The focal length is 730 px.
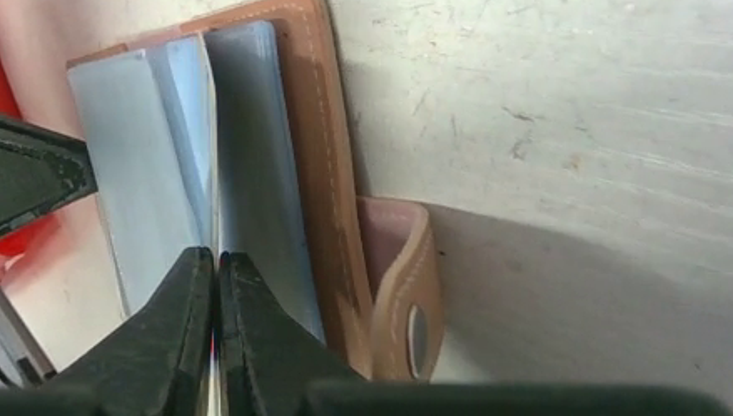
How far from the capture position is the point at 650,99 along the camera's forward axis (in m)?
0.094

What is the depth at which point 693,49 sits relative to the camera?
0.088 meters

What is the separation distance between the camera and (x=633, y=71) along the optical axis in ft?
0.311

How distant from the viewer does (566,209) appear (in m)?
0.110

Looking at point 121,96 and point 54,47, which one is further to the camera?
point 54,47

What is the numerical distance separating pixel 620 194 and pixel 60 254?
0.341 metres

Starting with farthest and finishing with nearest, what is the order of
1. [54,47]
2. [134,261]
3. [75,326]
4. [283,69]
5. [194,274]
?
[75,326] → [54,47] → [134,261] → [283,69] → [194,274]

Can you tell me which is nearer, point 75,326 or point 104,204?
point 104,204

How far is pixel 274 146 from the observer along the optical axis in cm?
15.0

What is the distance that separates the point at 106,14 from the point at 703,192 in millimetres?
185

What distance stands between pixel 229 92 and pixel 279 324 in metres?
0.073

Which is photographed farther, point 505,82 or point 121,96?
point 121,96

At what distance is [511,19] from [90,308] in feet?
1.037

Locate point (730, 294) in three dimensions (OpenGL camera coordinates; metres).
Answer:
(0.042, -0.010, -0.096)

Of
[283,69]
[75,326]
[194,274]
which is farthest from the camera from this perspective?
[75,326]

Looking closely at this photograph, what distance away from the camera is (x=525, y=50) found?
4.15 inches

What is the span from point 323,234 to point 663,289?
0.222ft

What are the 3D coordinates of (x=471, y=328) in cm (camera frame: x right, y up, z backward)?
(1.8, -2.1, -13.4)

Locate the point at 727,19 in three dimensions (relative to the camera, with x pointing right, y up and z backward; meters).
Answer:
(0.038, 0.020, -0.085)

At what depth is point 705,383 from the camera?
0.102 m

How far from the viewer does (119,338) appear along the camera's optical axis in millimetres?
92

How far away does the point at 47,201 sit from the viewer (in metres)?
0.223

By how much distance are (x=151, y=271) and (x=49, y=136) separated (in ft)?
0.183
